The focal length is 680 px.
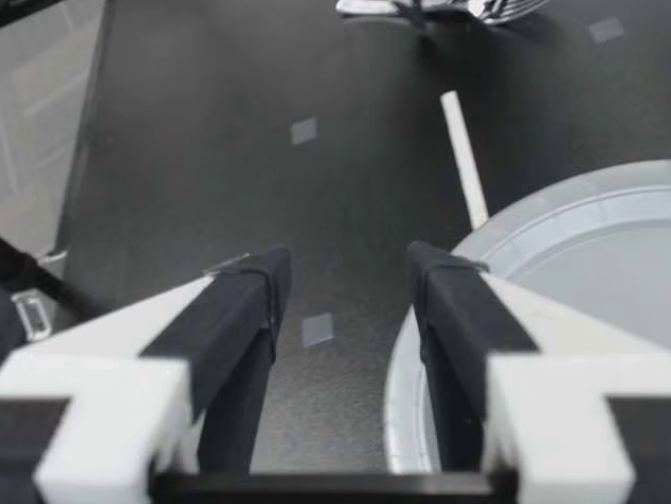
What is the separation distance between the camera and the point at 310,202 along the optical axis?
1.443ft

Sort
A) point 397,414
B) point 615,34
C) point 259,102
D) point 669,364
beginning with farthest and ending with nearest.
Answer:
point 259,102
point 615,34
point 397,414
point 669,364

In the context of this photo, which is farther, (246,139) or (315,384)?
(246,139)

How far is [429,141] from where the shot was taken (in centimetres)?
43.3

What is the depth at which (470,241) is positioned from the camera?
1.243ft

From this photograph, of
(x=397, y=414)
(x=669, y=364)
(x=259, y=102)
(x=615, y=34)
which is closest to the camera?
(x=669, y=364)

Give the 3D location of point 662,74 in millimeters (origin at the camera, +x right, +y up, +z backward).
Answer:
(192, 104, -399)

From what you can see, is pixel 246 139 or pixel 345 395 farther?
pixel 246 139

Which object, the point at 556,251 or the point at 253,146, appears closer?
the point at 556,251

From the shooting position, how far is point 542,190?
37.9 centimetres

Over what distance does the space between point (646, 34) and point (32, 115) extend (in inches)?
20.53

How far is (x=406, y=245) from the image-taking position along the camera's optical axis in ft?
1.290

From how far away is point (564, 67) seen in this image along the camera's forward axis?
0.427 metres

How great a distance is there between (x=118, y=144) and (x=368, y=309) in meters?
0.292

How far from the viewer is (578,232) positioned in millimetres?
360

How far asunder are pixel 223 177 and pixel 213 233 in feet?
0.163

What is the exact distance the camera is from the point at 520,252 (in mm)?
366

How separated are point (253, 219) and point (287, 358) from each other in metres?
0.111

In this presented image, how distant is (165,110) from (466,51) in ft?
0.813

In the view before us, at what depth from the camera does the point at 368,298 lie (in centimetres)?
38.3

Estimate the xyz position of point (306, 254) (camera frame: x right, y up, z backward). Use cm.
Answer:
(-1.8, -0.2, -41.7)

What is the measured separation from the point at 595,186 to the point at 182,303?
1.073 feet

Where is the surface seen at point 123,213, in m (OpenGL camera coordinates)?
(-0.158, 0.029, -0.503)
